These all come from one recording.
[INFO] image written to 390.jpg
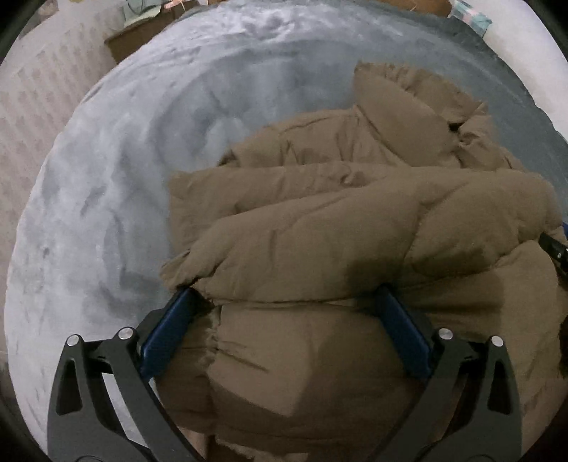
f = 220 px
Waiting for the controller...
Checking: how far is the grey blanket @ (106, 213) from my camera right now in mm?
168

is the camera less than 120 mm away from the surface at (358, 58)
Nope

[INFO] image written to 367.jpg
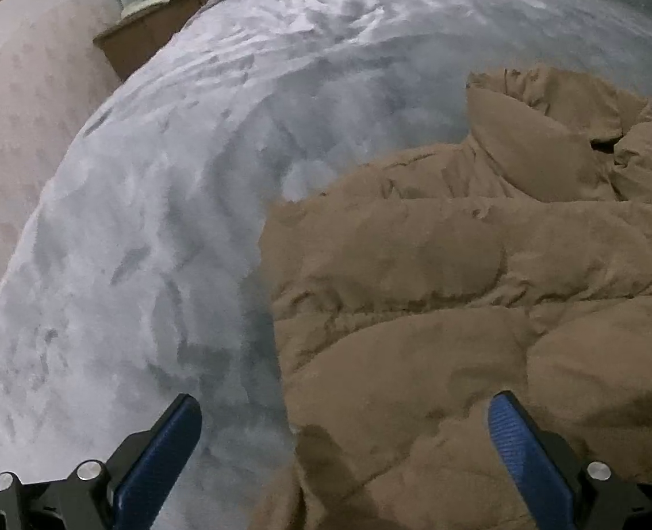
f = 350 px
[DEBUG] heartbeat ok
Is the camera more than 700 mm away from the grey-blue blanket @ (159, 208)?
Nope

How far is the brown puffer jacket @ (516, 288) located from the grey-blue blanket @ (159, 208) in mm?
309

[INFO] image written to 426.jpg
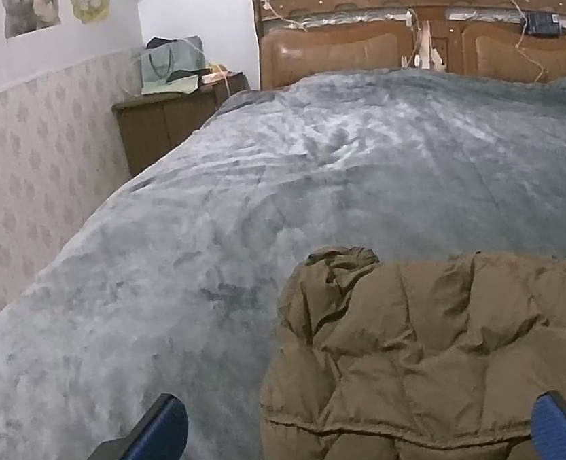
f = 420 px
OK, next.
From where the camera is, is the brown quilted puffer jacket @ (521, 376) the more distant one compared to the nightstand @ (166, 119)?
Nope

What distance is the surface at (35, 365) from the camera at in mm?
420

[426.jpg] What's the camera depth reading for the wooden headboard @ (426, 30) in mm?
1940

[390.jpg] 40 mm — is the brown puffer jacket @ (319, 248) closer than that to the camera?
Nope

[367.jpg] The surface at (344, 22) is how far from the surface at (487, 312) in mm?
564

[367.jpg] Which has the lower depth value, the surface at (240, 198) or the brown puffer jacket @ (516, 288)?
brown puffer jacket @ (516, 288)

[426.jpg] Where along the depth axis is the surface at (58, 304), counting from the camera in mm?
528

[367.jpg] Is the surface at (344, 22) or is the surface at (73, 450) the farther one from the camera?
surface at (344, 22)

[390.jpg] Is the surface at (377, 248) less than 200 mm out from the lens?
Yep

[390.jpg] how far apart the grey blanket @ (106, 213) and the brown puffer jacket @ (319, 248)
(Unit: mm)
211

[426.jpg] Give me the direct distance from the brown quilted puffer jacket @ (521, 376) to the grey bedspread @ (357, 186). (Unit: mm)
572

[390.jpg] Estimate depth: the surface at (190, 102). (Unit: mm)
228

